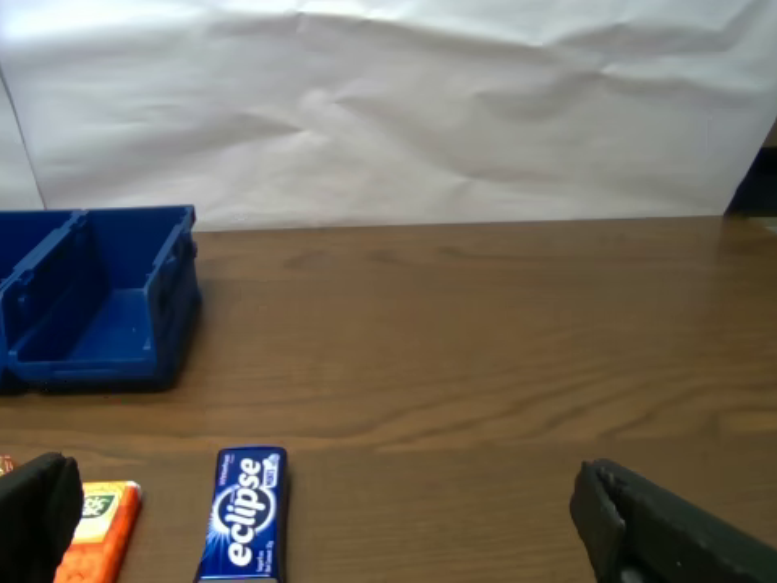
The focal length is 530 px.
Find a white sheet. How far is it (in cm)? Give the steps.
Location: (287, 112)
Opposite edges: (18, 114), (776, 114)
Span in pixels = 776 - 18 = 758 px
Actual span ≈ 80.8 cm
Depth = focal length × actual span / span in pixels = 530 × 80.8 / 758 = 56.5 cm
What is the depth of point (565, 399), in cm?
36.4
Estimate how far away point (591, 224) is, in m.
0.628
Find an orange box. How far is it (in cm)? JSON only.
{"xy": [93, 561], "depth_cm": 25.0}
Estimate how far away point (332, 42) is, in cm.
52.4
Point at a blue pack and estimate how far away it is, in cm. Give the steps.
Location: (243, 556)
Opposite edges: (210, 512), (285, 515)
Span in pixels = √((285 - 210)² + (515 - 512)²) = 75 px
Actual span ≈ 3.7 cm
Depth = focal length × actual span / span in pixels = 530 × 3.7 / 75 = 26.1 cm
